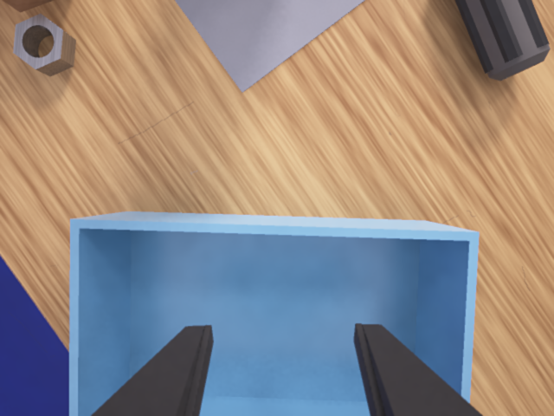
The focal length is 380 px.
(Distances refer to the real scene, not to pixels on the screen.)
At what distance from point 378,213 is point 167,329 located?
10.4cm

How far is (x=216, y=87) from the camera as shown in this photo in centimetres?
16.4

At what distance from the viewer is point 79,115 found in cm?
16.5

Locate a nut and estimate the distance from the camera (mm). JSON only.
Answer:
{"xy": [32, 41], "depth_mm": 160}

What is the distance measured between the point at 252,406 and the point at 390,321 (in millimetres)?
68

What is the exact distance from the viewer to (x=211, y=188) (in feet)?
0.544

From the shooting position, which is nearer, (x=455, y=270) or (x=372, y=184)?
(x=455, y=270)

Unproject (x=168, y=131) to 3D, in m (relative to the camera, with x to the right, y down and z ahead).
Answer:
(-0.047, -0.033, 0.165)

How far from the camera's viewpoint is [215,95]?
164 millimetres

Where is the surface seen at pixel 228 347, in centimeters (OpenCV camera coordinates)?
(-2.1, 6.0, 16.6)

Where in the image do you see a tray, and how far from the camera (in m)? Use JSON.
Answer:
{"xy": [267, 304], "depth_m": 0.165}

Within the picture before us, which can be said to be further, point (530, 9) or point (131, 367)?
point (131, 367)

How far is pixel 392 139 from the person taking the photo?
164mm

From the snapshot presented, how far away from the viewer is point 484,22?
0.144m

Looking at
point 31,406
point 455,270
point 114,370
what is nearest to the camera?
point 455,270

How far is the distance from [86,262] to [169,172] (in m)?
0.054

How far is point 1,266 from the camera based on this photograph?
472 mm

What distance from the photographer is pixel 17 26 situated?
0.154m
